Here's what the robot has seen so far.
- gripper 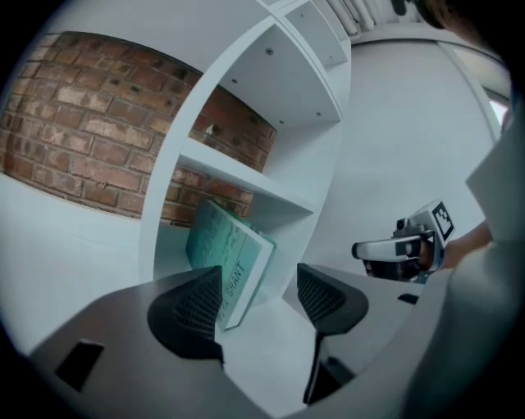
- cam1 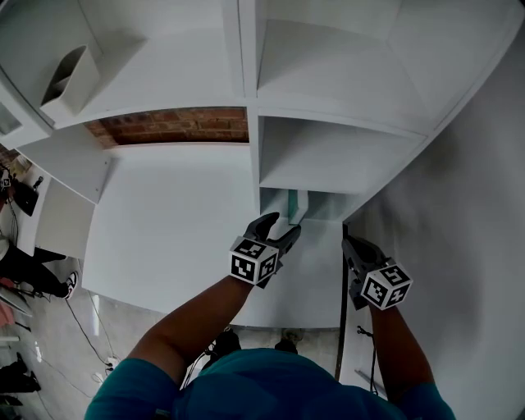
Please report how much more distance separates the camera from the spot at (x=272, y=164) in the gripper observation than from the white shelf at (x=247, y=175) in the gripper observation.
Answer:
Compared with the white shelf at (x=247, y=175) in the gripper observation, the spot at (x=272, y=164) in the gripper observation is farther from the lens by 26 cm.
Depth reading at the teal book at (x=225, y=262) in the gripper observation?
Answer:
From the lens, the teal book at (x=225, y=262) in the gripper observation is about 17 cm away.
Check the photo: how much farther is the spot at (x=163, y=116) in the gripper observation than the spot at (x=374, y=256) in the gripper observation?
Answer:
Measured from the camera, the spot at (x=163, y=116) in the gripper observation sits behind the spot at (x=374, y=256) in the gripper observation by 11 cm.
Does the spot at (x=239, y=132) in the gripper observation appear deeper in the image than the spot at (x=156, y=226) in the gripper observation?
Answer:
Yes
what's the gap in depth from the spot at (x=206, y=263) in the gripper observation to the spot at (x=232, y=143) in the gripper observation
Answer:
The distance from the camera to the spot at (x=232, y=143) in the gripper observation exceeds that to the spot at (x=206, y=263) in the gripper observation by 19 cm.
